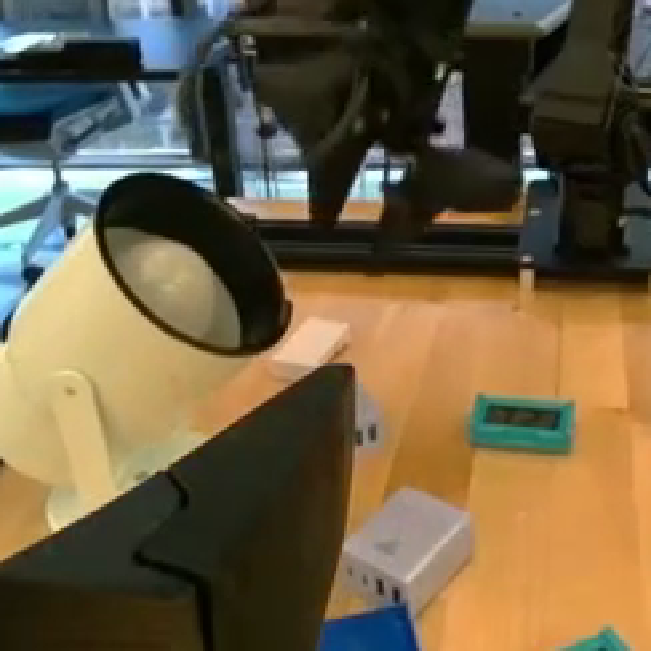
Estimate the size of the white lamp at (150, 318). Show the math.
Real size: about 16.8 cm
Endpoints: (30, 474), (235, 211)
Size in pixels = sqrt((235 - 30)^2 + (474 - 211)^2) = 333 px
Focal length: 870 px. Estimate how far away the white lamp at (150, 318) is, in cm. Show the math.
Distance from the camera = focal length * real size / size in pixels = 870 * 16.8 / 333 = 43.9 cm
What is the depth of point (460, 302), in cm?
70.8
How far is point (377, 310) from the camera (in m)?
0.70
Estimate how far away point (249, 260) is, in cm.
46.6
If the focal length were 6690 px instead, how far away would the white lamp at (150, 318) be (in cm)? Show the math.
Distance from the camera = focal length * real size / size in pixels = 6690 * 16.8 / 333 = 337.5 cm
